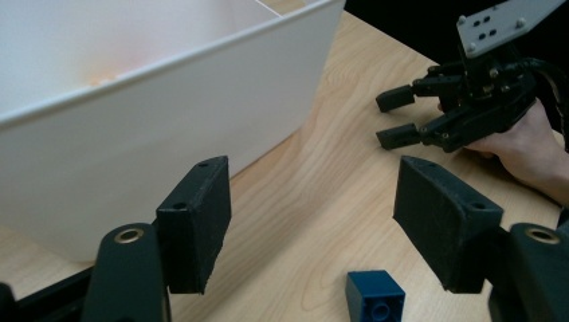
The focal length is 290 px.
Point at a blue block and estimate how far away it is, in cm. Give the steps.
Location: (373, 293)
Edge pixels: (346, 296), (404, 296)
Apparent span = 404 - 346 = 58 px
Physical span ≈ 4.0 cm
Distance = focal length * physical span / apparent span = 290 * 4.0 / 58 = 20.0 cm
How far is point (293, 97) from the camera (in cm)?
23.6
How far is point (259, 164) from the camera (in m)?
0.28
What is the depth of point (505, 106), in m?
0.24
